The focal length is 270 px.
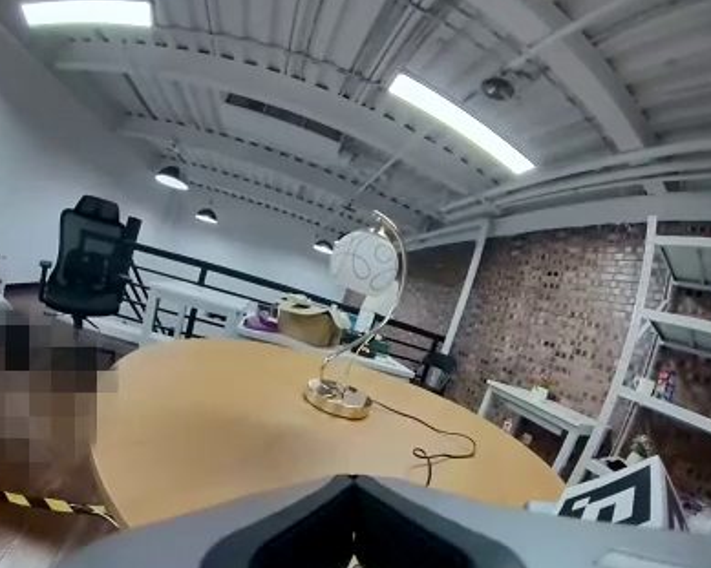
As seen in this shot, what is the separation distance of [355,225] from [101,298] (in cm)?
433.6

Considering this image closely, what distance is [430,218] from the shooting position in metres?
4.865

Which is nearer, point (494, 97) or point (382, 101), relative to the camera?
point (494, 97)

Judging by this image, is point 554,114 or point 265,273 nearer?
point 554,114

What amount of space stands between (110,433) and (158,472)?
84mm

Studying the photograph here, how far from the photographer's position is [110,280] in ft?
5.748

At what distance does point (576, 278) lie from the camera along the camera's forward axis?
211.3cm

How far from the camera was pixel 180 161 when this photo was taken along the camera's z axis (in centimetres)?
475.3

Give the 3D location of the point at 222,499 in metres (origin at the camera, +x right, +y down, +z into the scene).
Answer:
(-0.129, 0.200, 0.195)

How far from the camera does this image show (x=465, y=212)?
3545 mm

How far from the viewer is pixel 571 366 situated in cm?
186.8

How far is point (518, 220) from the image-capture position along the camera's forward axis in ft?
9.978

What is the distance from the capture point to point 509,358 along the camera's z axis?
2.483m

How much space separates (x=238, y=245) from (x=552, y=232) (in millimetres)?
4900

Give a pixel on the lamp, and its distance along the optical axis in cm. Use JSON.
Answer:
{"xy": [364, 265], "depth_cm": 49.3}

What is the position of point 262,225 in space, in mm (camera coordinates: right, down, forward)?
(-1747, -1142, 5140)

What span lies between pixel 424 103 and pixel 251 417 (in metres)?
2.033

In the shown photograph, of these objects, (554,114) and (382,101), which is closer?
(554,114)
